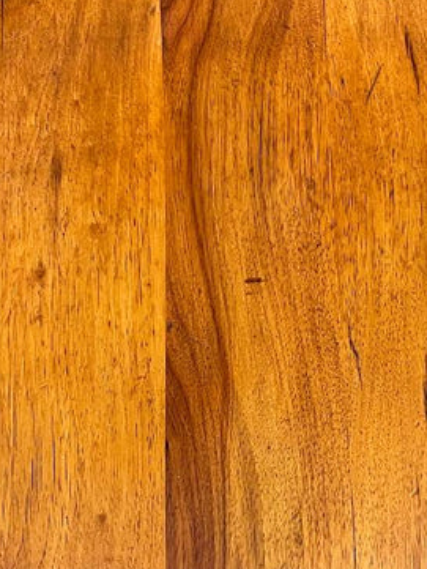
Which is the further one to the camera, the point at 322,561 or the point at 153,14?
the point at 153,14

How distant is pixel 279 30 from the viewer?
0.88 metres

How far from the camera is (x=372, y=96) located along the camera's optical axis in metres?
0.86

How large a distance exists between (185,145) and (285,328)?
0.14m

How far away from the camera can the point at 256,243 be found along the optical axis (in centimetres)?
83

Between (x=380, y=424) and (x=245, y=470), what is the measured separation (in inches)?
3.3

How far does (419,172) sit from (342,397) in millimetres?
159

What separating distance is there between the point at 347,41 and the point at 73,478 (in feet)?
1.11

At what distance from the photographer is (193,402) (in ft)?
2.56

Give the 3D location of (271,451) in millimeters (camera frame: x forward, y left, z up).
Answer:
(767, -34, -97)

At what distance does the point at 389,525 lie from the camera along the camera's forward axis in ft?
2.44

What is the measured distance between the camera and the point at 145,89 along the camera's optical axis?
873 millimetres

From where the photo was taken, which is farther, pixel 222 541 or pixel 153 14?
pixel 153 14

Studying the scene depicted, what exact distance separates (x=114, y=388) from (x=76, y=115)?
19cm

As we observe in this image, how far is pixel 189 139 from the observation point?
0.86 metres

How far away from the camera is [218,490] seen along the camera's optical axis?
757mm

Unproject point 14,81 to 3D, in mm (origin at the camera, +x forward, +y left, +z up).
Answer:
(880, 131, 134)

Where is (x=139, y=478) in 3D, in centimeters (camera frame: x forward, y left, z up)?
(76, 4, -11)

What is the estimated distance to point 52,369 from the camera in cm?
80

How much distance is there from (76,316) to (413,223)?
22cm
